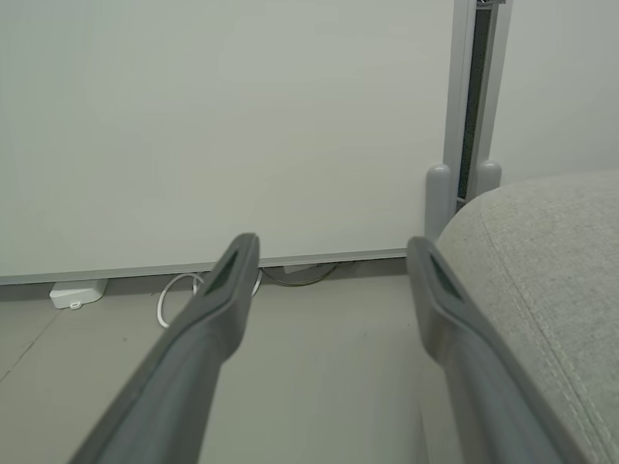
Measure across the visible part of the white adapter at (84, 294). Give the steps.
Physical span ~ 10.0 cm
Edge pixels: (50, 297), (103, 293)
Span in pixels = sqrt((103 - 50)**2 + (297 - 293)**2) = 53 px
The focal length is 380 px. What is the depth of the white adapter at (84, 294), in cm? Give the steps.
Distance = focal length * physical span / span in pixels = 380 * 10.0 / 53 = 71.7 cm
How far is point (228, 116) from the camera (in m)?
0.566
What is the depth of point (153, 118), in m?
0.566
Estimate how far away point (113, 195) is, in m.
0.635
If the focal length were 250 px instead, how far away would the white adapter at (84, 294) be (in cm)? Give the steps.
Distance = focal length * physical span / span in pixels = 250 * 10.0 / 53 = 47.2 cm
